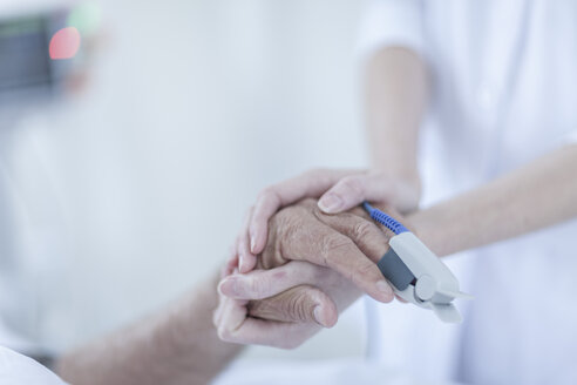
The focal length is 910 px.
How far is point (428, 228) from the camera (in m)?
0.691
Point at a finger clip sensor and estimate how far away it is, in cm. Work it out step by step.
Location: (418, 271)
Endpoints: (364, 203), (459, 322)
Size in pixels = sqrt((459 - 364)^2 + (322 - 203)^2) = 152 px
Actual size: about 9.3 cm
Depth = focal length * actual size / size in pixels = 910 * 9.3 / 152 = 55.7 cm
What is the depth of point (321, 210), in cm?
66.2
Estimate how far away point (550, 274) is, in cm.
79.1
